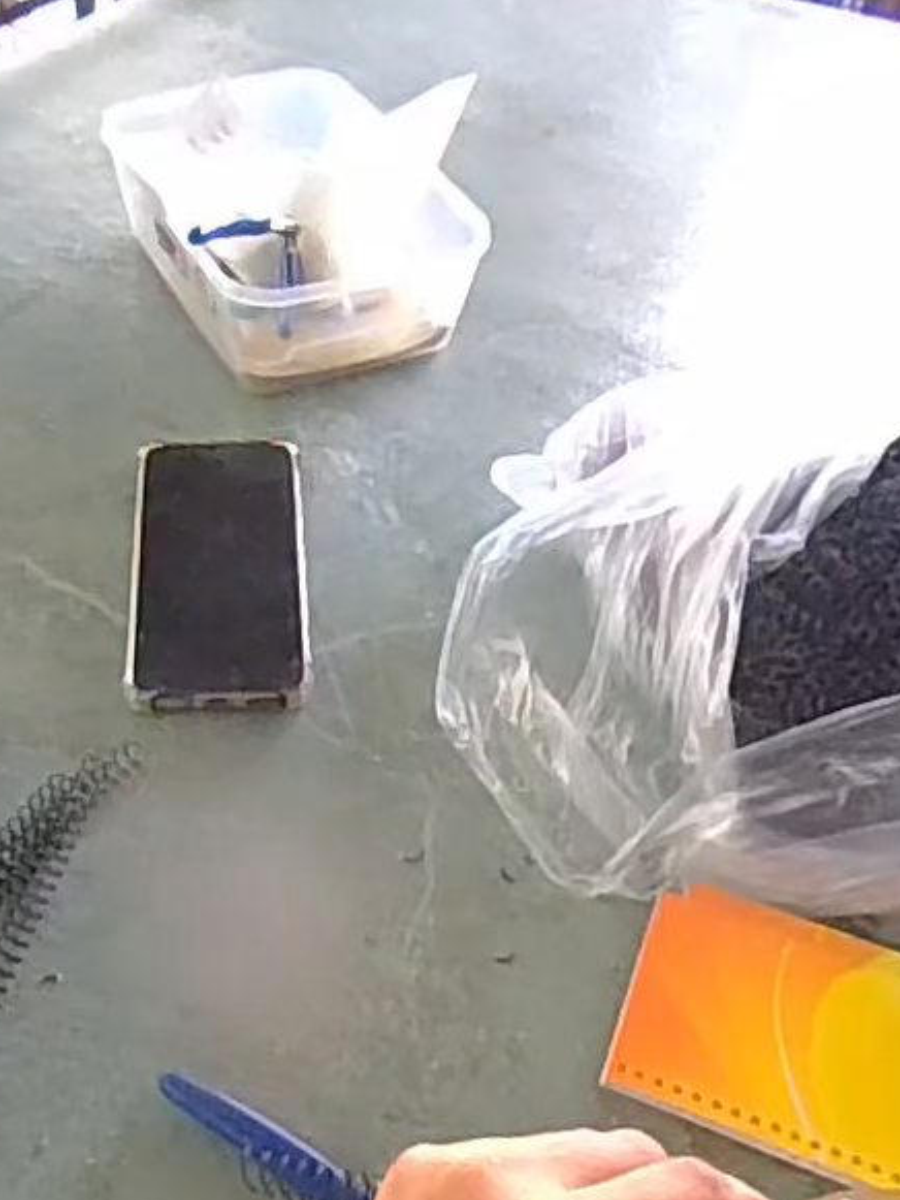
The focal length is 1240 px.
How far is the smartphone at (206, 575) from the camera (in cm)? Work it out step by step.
Edge pixels: (216, 440), (216, 707)
True span parallel to the image plane ≈ 12.5 cm
Span in the image = 707 - 440 = 267 px
Depth = focal length · true span / span in the image = 1240 · 12.5 / 267 = 58.1 cm
